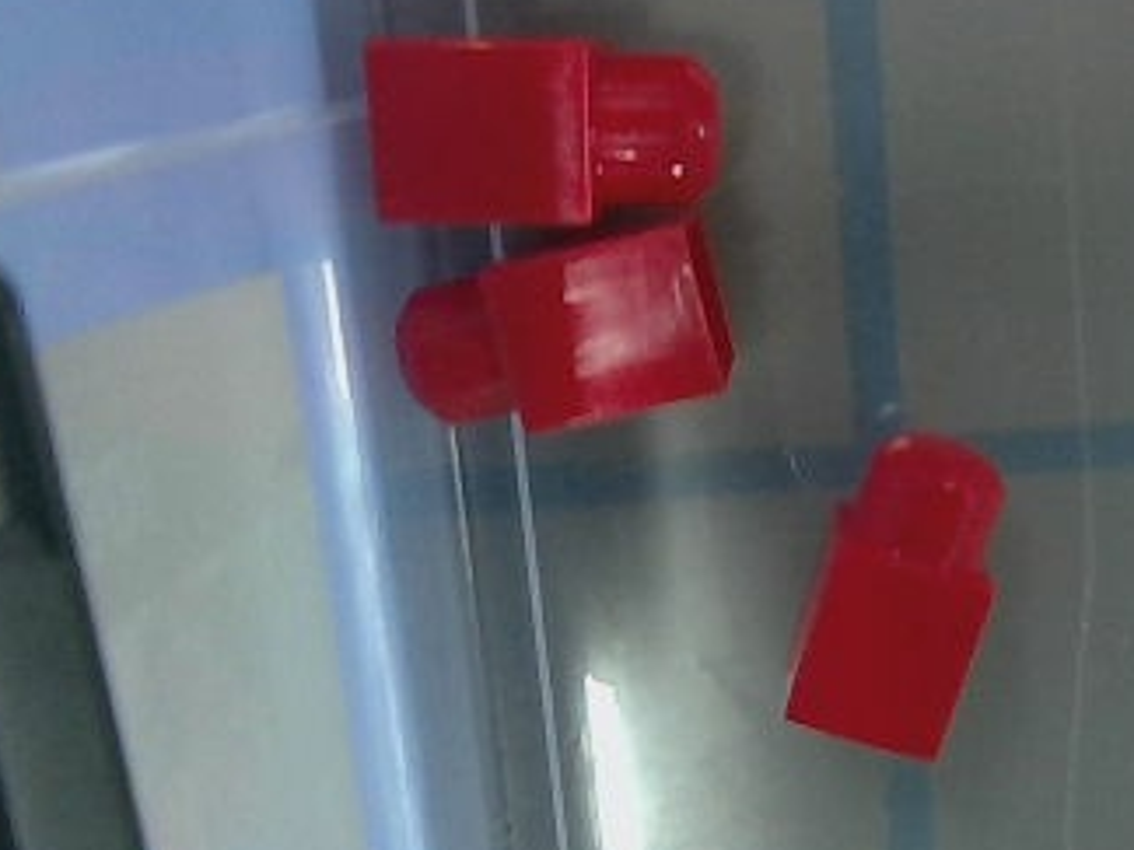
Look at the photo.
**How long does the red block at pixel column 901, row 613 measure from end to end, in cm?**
Estimated 5.9 cm.

